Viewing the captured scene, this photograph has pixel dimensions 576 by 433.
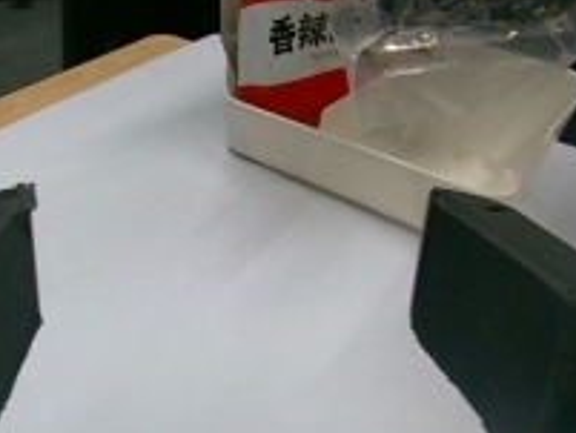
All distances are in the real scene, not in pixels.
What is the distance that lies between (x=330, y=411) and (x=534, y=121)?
0.990ft

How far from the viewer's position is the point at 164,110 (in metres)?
0.560

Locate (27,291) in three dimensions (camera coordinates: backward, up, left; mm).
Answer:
(-94, -12, 42)

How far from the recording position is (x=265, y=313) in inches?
14.46

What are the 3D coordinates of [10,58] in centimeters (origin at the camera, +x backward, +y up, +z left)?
(-212.1, 56.6, 98.8)

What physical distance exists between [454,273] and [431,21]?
29.9cm

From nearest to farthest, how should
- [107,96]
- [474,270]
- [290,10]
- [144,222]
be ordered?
[474,270]
[144,222]
[290,10]
[107,96]

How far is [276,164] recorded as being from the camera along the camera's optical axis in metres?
0.486

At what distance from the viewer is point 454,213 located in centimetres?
10.4

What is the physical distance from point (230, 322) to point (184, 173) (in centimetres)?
16.0

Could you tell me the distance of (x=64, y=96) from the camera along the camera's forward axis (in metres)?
0.590

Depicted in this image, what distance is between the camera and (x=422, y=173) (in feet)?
1.400

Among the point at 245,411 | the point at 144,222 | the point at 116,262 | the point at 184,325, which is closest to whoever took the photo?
the point at 245,411

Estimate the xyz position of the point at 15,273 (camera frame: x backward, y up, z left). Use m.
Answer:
(-0.090, -0.009, 0.042)

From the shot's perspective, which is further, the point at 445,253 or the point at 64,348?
the point at 64,348

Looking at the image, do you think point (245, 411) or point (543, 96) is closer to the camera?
point (245, 411)

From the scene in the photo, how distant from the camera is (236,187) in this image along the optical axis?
471 millimetres

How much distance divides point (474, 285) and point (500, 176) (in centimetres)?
44.9

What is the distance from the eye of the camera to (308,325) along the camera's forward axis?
1.202 feet

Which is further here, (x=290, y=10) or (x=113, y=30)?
(x=113, y=30)

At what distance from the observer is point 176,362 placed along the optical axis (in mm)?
325

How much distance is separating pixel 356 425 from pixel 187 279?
133 mm

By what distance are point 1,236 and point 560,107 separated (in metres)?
0.475
